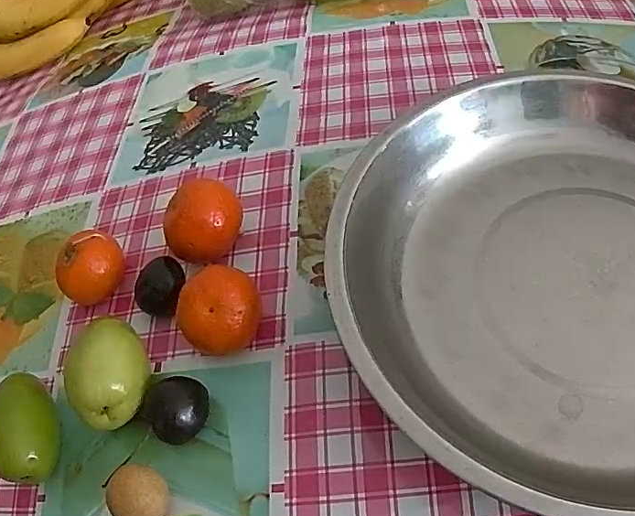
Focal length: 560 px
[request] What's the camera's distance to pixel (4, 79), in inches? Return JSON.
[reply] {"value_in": 19.3}
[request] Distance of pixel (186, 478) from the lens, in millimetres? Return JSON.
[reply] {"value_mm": 208}
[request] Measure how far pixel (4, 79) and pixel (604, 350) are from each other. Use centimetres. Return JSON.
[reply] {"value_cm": 57.0}
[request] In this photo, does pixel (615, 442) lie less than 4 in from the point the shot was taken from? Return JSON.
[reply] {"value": false}
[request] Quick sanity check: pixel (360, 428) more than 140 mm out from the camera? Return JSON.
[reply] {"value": true}
